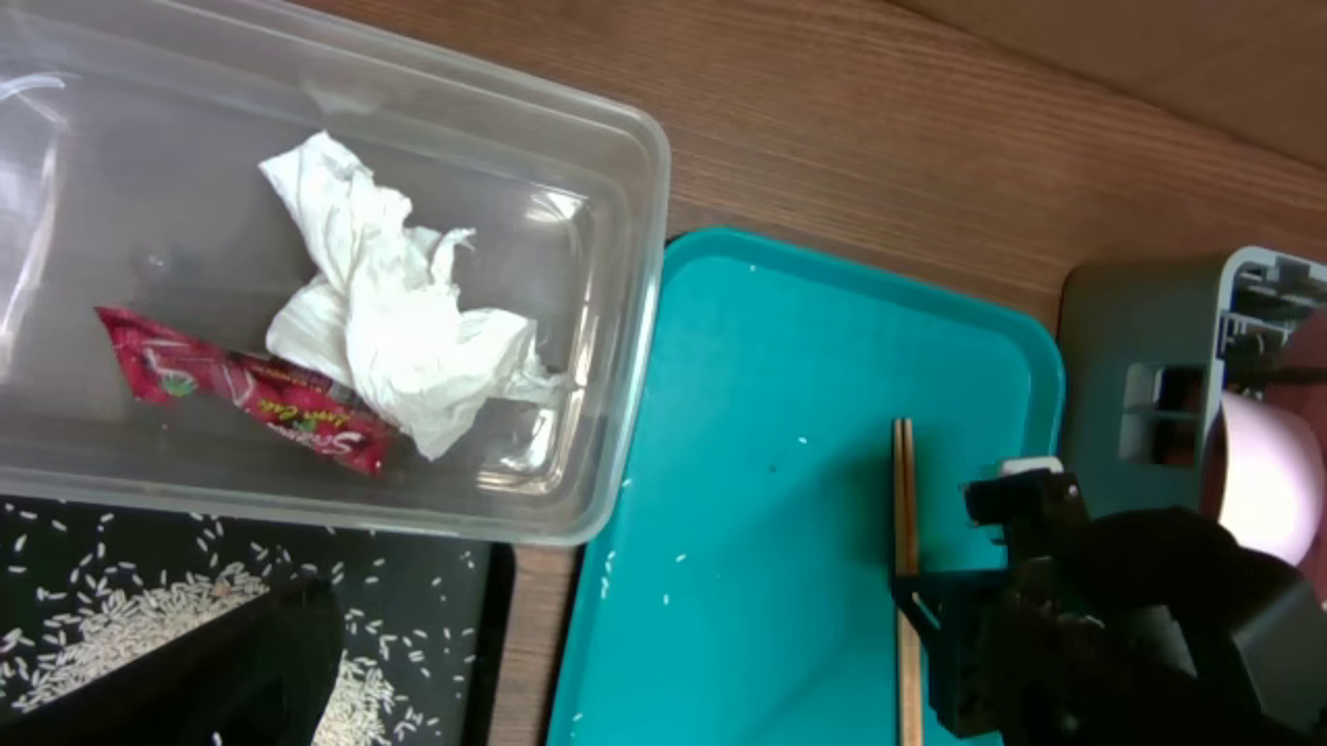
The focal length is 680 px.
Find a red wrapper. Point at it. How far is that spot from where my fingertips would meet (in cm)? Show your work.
Where the fingertips would meet: pixel (660, 614), depth ≈ 9.5 cm
Red wrapper: pixel (177, 365), depth ≈ 30.0 cm
Forward = object depth − fingertip depth = 30.0 − 9.5 = 20.5 cm
Right of the fingertips ≈ -22.0 cm
Down from the fingertips ≈ -3.8 cm
Distance = √(forward² + right² + down²) = √(20.5² + (-22.0)² + (-3.8)²) = 30.3 cm
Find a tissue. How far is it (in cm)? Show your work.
Position in the image: (376, 328)
Edge pixels: (341, 382), (441, 234)
Apparent size = √((441 − 341)² + (382 − 234)²) = 179 px
Actual size ≈ 8.7 cm
Distance = focal length × actual size / apparent size = 680 × 8.7 / 179 = 33.1 cm
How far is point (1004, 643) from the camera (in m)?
0.091
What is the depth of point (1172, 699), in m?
0.063
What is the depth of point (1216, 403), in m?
0.378
